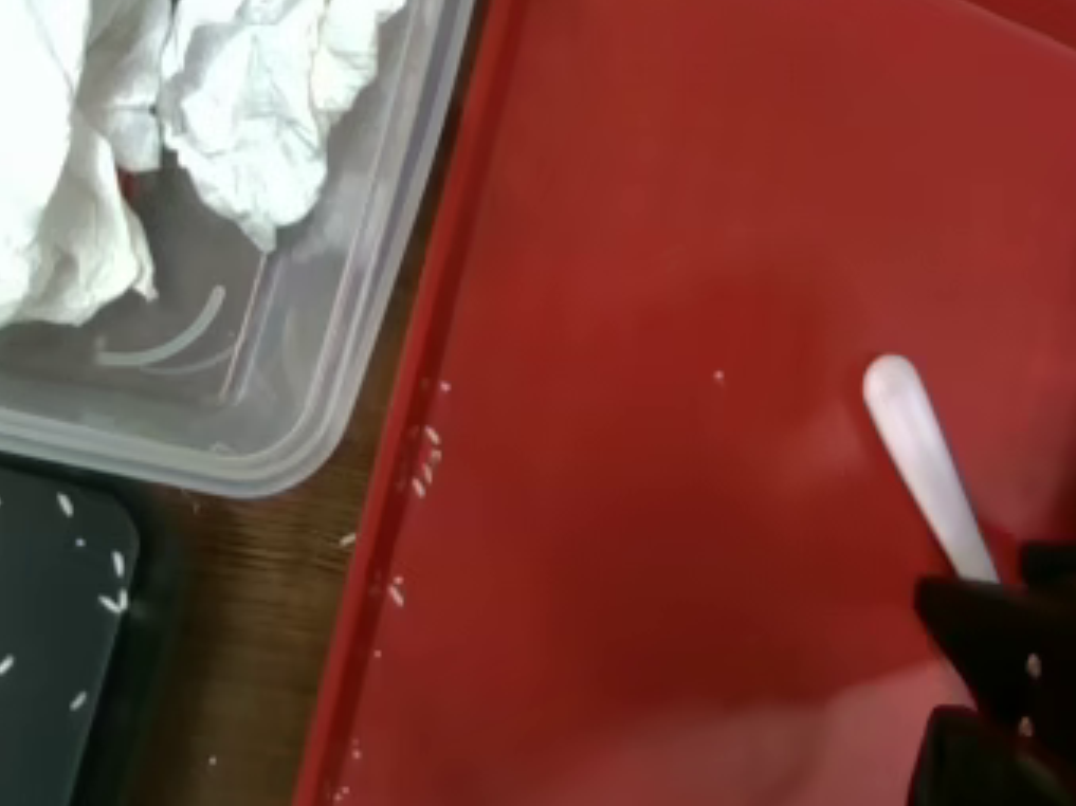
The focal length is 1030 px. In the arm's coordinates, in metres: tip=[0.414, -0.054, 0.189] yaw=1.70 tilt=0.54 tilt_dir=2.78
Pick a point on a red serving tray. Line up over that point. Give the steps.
Red serving tray: pixel (839, 150)
Spot straight below the gripper: (225, 528)
Offset right in the picture ≈ 0.197 m
Offset up in the picture ≈ 0.120 m
Picture right, in the arm's axes = (cos(yaw), sin(yaw)) = (cos(1.70), sin(1.70)) = (-0.129, 0.992)
Picture up, in the arm's axes = (-sin(yaw), cos(yaw)) = (-0.992, -0.129)
Move = offset right · picture right + offset up · picture up = 0.197 · (-0.129, 0.992) + 0.120 · (-0.992, -0.129) = (-0.144, 0.180) m
Target = tip + move = (0.414, -0.054) + (-0.144, 0.180) = (0.270, 0.126) m
Length of the move = √((-0.144)² + 0.180²) = 0.231 m
Lined up before the move (within 0.02 m)? 0.231 ≥ 0.02, so no
